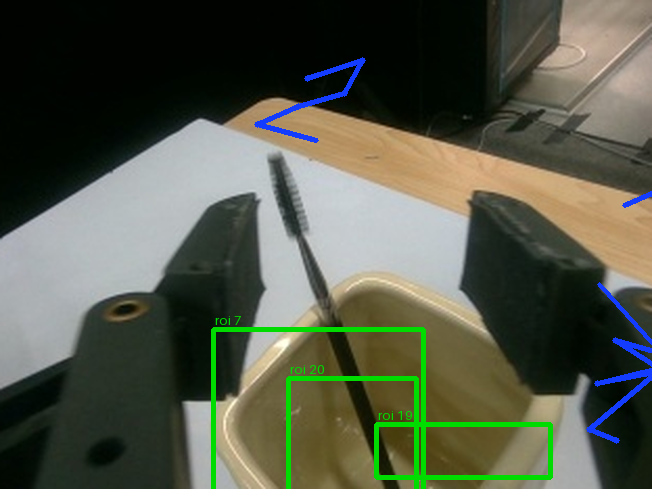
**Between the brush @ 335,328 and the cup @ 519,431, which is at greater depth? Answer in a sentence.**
Of the brush @ 335,328 and the cup @ 519,431, the more remote from the camera is the brush.

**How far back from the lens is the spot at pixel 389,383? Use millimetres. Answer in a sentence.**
The distance between the lens and the spot at pixel 389,383 is 195 mm.

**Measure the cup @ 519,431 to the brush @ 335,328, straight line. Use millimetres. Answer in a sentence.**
The cup @ 519,431 and the brush @ 335,328 are 66 mm apart.

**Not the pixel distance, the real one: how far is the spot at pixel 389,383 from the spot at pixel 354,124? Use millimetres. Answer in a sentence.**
The straight-line distance between the spot at pixel 389,383 and the spot at pixel 354,124 is 362 mm.

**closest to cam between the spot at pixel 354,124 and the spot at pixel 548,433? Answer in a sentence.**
Of the spot at pixel 354,124 and the spot at pixel 548,433, the shallower in depth is the spot at pixel 548,433.

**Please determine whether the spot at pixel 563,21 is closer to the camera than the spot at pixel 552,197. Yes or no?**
No

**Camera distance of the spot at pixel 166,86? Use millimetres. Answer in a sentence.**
The distance from the camera to the spot at pixel 166,86 is 744 mm.

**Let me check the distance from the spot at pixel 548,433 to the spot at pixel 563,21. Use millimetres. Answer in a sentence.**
A string stretched from the spot at pixel 548,433 to the spot at pixel 563,21 would measure 2498 mm.

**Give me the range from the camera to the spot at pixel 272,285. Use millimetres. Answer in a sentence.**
The camera is separated from the spot at pixel 272,285 by 322 mm.

